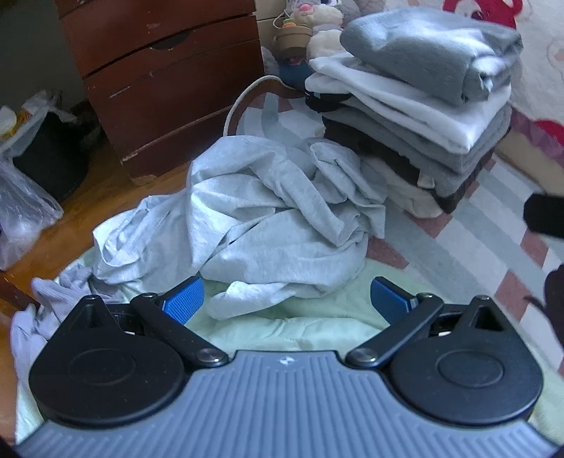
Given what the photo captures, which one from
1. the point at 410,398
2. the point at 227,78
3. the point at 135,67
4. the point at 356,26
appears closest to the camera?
the point at 410,398

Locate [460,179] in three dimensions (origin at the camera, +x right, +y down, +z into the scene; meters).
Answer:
(0.196, -0.060, 0.244)

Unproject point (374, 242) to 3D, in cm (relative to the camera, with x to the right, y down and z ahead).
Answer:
(12.5, 1.5, 35.9)

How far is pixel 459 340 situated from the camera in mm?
61

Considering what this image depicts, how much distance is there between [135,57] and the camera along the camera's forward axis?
1.042 ft

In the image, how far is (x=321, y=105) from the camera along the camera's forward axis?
357 mm

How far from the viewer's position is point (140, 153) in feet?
1.460

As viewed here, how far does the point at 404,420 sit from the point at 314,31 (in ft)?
2.170

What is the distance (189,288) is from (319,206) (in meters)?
0.218

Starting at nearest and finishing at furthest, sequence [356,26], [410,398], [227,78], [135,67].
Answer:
1. [410,398]
2. [356,26]
3. [135,67]
4. [227,78]

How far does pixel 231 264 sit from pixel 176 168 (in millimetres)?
326

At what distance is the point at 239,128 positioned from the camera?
482 millimetres

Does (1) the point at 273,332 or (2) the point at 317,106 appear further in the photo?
(2) the point at 317,106

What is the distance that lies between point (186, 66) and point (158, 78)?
0.054 metres

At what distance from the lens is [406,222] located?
1.222 feet

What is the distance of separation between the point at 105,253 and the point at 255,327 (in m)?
0.276

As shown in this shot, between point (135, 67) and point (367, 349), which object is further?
point (135, 67)

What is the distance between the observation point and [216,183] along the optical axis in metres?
0.347

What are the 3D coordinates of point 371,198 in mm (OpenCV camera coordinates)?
(111, -44, 329)

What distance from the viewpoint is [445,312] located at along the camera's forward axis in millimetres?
85

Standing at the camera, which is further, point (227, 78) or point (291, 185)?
point (227, 78)

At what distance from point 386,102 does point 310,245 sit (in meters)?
0.187

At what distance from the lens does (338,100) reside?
0.324 meters
